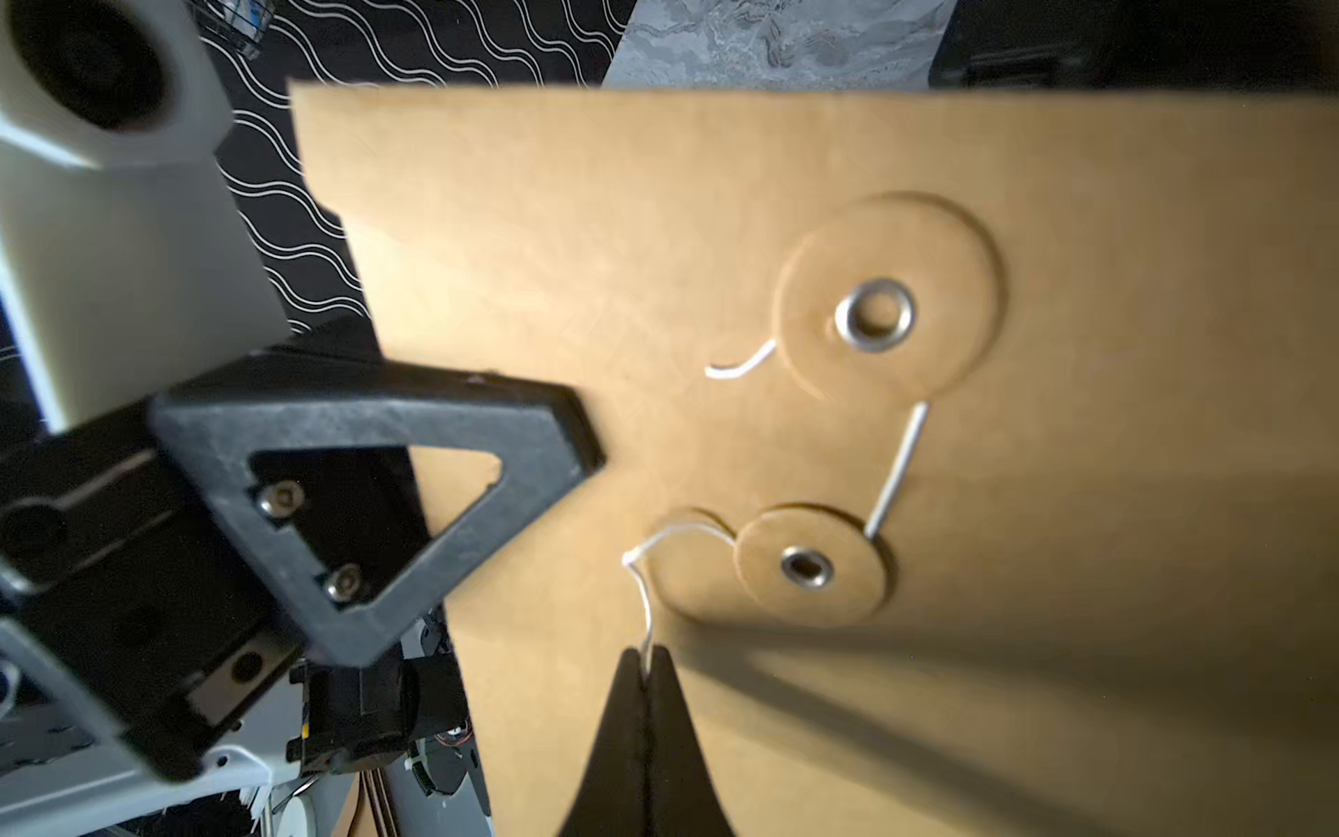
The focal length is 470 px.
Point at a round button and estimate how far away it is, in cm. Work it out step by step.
Position in the image: (886, 306)
Edge pixels: (834, 218), (941, 391)
Size in pixels = √((941 - 834)² + (391 - 218)²) = 203 px
Real size ≈ 2.4 cm
Depth = focal length × real size / size in pixels = 470 × 2.4 / 203 = 5.6 cm
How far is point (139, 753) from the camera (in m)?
0.094
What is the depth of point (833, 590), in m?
0.078
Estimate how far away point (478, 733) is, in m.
0.133
